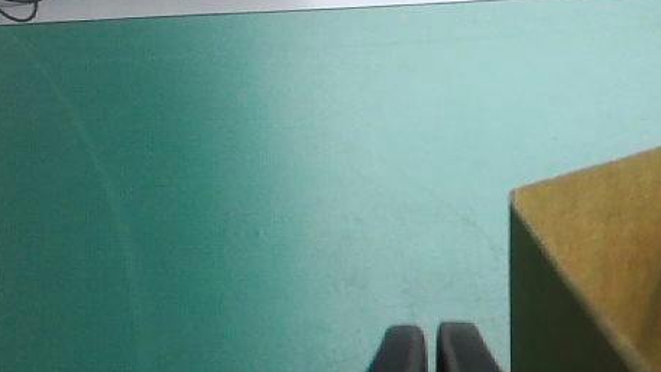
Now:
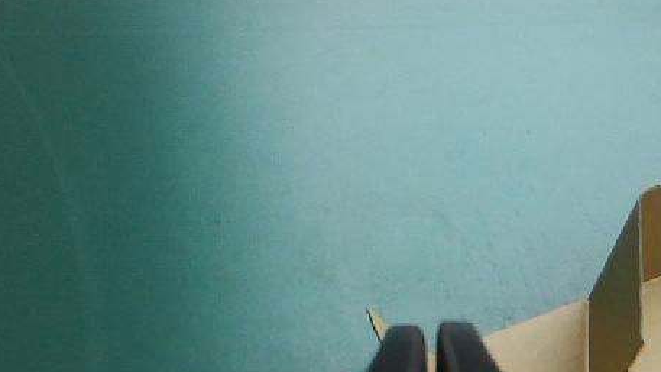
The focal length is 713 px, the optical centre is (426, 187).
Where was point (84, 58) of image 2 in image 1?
[129, 83]
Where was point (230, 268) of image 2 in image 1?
[269, 276]
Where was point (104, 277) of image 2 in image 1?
[152, 287]
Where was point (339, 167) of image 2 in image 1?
[370, 177]
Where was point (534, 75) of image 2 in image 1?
[559, 83]
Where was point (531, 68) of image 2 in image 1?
[556, 77]
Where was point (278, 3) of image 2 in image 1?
[309, 23]
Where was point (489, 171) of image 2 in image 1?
[516, 178]
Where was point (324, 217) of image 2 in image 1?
[357, 226]
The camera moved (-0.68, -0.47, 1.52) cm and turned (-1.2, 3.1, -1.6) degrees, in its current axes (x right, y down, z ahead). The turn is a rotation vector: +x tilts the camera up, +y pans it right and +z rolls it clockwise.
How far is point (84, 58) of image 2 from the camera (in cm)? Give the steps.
Same point in image 1: (129, 83)
Lens distortion: small
Corrected for the turn = (129, 83) rotated by (1.2, -3.1, 1.6) degrees = (85, 56)
Shift in y = 56 - 58 = -2 px, too small to triangulate
Depth ≈ 52.8 cm
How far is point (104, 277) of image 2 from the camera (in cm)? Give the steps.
Same point in image 1: (152, 287)
Lens distortion: small
Corrected for the turn = (152, 287) rotated by (1.2, -3.1, 1.6) degrees = (105, 266)
Shift in y = 266 - 277 = -11 px
Pixels from centre = 266 - 187 = 79 px
Depth = (focal length * move down - pixels from centre * move ahead) / shift = (713 * (-0.47) - 79 * 1.52) / (-11) = (-335.11 - 120.08) / (-11) = -455.19 / (-11) = 41.4 cm
